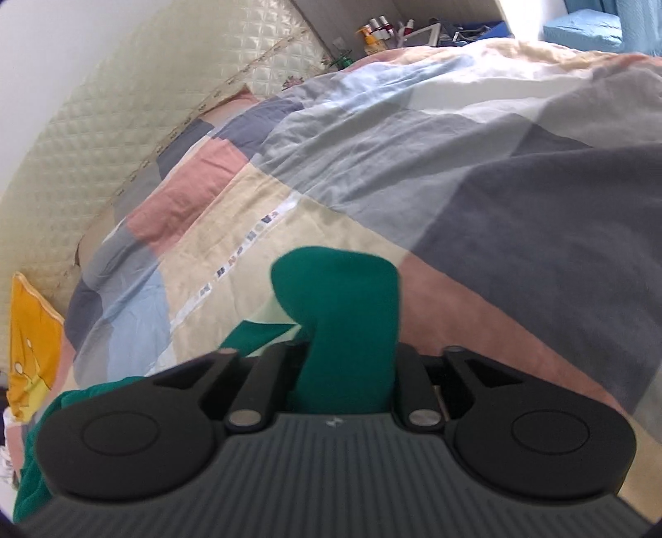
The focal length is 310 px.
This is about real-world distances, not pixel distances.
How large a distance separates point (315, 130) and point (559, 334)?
1.449ft

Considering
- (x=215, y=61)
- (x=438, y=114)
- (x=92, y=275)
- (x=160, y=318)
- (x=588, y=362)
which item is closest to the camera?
(x=588, y=362)

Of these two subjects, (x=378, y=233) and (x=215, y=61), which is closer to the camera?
(x=378, y=233)

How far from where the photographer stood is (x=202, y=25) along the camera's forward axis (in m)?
0.644

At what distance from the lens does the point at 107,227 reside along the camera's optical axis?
0.630m

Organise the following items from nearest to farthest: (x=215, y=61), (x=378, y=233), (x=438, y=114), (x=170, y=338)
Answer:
(x=378, y=233) < (x=438, y=114) < (x=170, y=338) < (x=215, y=61)

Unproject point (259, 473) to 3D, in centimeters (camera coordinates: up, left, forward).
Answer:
(-3.6, 1.3, 4.1)

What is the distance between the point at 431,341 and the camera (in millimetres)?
163

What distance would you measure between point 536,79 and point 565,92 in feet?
0.187

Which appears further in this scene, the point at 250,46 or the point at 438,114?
the point at 250,46

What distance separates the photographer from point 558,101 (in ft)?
0.639

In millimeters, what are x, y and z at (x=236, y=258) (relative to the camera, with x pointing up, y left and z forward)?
(-3, 124, 364)

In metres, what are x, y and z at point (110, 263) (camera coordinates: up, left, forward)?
(-0.014, 0.461, 0.497)

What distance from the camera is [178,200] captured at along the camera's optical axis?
50.3cm

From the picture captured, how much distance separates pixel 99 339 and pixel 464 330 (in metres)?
0.616

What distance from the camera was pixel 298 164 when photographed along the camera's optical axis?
0.422 m

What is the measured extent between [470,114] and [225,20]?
83.5cm

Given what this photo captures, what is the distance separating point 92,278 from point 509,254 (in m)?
0.709

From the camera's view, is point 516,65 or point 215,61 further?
point 215,61

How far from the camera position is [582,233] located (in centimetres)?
13.6

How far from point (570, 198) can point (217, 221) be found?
0.458 metres

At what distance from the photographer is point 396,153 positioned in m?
0.295

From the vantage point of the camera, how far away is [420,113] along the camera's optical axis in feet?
1.038
